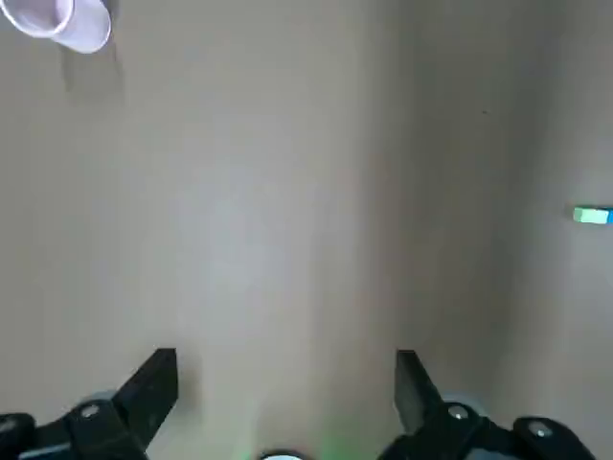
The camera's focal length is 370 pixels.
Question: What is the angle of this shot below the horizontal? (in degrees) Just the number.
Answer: 78

